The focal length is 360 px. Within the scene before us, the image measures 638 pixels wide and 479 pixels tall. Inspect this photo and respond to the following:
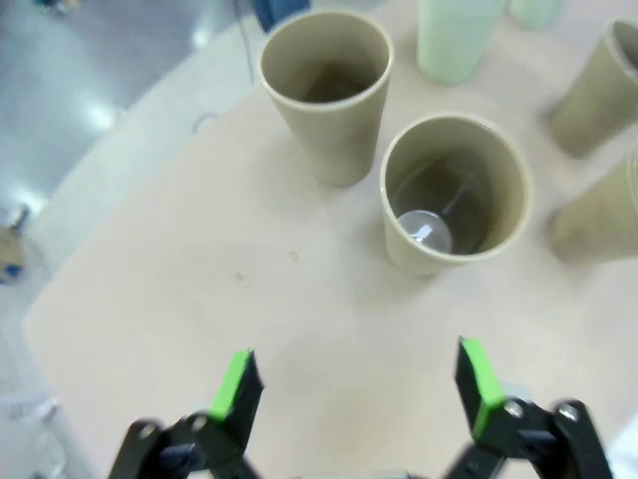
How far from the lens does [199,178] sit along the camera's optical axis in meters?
0.383

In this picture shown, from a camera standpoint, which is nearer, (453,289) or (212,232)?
(453,289)

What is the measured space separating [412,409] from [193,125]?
1.481m

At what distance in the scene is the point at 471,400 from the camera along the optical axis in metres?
0.105

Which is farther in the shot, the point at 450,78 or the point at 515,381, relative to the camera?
the point at 450,78

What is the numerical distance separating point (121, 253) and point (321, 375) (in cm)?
26.4

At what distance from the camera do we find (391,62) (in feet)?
0.656

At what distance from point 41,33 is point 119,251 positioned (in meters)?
3.035

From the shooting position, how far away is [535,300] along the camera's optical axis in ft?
1.029

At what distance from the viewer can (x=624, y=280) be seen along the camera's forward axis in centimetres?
30.1

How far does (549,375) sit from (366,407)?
19.1 cm

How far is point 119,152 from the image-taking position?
4.884 feet

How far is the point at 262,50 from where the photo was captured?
8.37 inches

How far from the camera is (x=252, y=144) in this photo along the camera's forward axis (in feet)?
1.254

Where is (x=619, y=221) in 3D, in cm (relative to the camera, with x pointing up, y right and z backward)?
(1.8, 21.8, -19.8)

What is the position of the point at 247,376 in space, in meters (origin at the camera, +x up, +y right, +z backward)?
(-0.047, -0.025, -0.121)

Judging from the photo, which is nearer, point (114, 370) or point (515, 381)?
point (515, 381)
